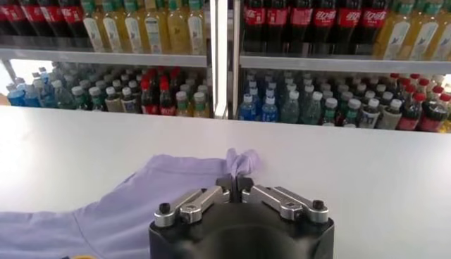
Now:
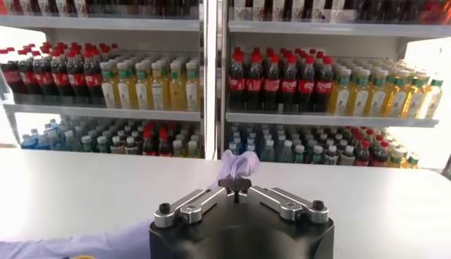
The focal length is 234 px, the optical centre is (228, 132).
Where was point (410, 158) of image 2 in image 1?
out of view
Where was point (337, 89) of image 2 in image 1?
[393, 22]
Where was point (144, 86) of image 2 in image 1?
[136, 21]
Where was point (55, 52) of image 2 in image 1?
out of view
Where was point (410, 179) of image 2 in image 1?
out of view
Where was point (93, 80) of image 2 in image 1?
[72, 14]
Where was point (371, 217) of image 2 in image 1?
out of view
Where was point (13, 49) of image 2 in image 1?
out of view
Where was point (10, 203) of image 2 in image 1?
out of view
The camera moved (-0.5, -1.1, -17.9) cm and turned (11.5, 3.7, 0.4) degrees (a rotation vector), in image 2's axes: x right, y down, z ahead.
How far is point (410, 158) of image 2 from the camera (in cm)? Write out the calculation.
In image 1: out of view, so can't triangulate
Estimated depth ≈ 101.3 cm
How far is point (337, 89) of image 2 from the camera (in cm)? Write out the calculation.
In image 1: (393, 22)
Lens distortion: small
Without the rotation = (393, 22) rotated by (-11.5, -3.7, -0.4) degrees = (361, 77)
Shift in x = 361 - 337 = 24 px
Pixels from centre = 361 - 228 = 133 px
Depth = (focal length × move right - pixels from centre × move ahead) / shift = (234 × (-0.5) - 133 × (-17.9)) / 24 = (-117 - (-2380.7)) / 24 = 2263.7 / 24 = 94.3 cm
